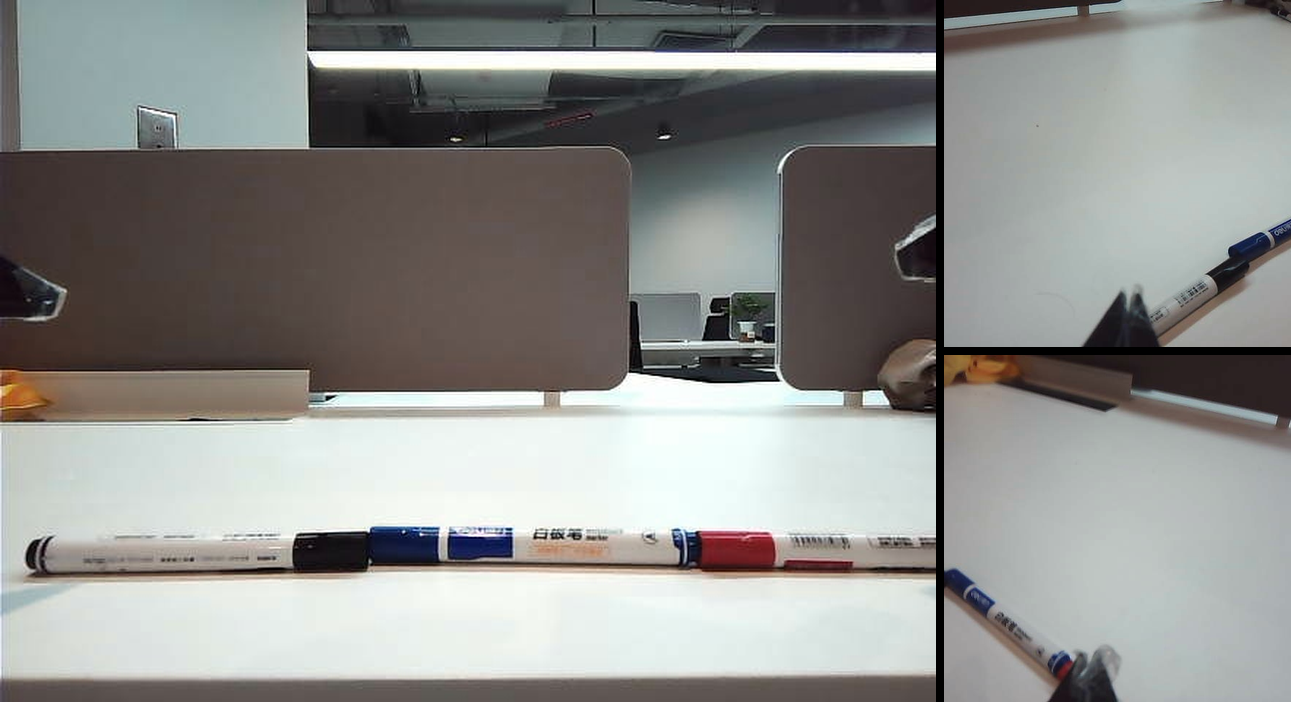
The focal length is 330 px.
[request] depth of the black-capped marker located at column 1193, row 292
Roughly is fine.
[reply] 0.22 m.
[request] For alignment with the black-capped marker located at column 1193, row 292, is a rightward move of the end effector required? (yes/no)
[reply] Yes.
